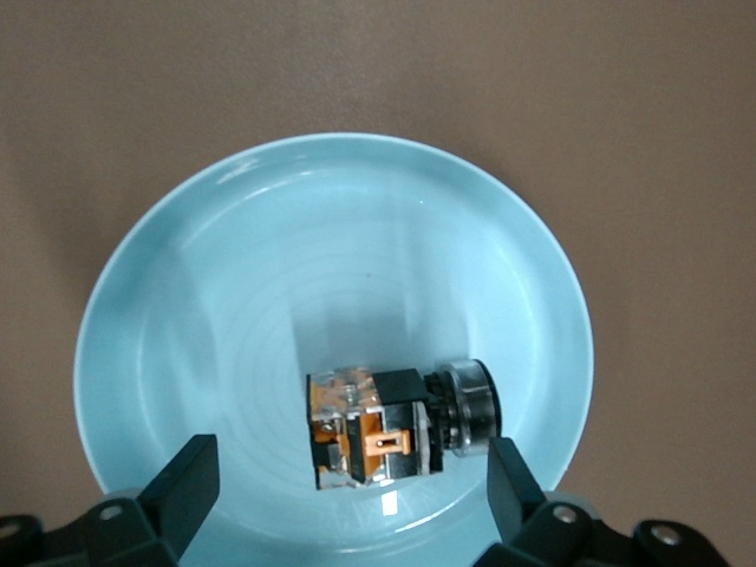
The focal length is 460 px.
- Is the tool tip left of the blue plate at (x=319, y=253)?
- no
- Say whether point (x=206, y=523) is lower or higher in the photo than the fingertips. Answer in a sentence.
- In the photo, point (x=206, y=523) appears lower than the fingertips.
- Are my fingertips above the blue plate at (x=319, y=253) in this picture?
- No.
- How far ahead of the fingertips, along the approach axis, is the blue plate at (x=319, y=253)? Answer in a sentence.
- In the pointing direction, the distance still to close between the jaws and the blue plate at (x=319, y=253) is 0.010 meters.
